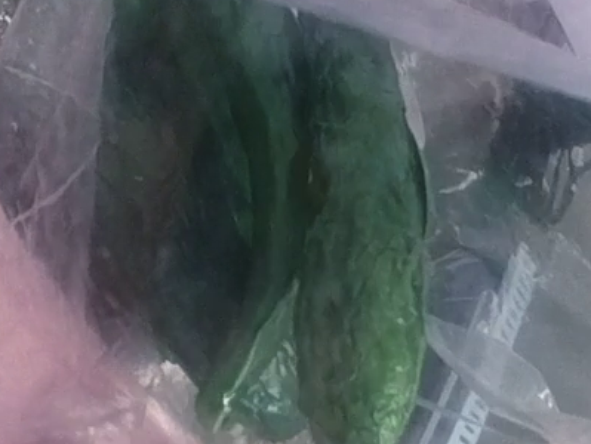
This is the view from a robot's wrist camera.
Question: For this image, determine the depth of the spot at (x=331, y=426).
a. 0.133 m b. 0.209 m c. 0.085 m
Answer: c.

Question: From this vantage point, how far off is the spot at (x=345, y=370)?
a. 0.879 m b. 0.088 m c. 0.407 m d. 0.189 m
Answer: b.

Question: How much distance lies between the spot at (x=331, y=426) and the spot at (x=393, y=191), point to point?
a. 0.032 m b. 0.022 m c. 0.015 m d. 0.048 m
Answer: d.

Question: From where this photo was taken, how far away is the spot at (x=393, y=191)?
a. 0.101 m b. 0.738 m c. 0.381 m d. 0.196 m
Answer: a.

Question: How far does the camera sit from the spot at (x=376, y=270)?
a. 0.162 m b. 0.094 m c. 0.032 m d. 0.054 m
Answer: b.

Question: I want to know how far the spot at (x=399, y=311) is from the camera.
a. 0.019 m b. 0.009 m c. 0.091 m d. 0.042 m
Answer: c.

